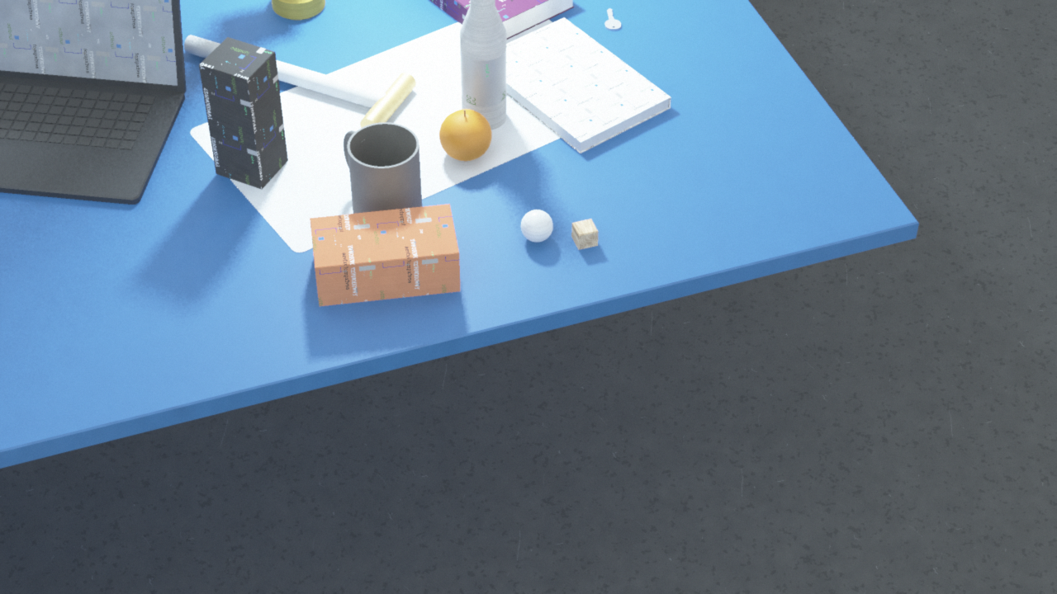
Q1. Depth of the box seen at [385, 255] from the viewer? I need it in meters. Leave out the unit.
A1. 2.05

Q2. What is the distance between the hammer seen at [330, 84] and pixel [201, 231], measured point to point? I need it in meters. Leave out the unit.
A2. 0.30

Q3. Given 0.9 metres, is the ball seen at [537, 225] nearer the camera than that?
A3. No.

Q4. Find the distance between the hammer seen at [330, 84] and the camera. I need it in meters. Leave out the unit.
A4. 2.35

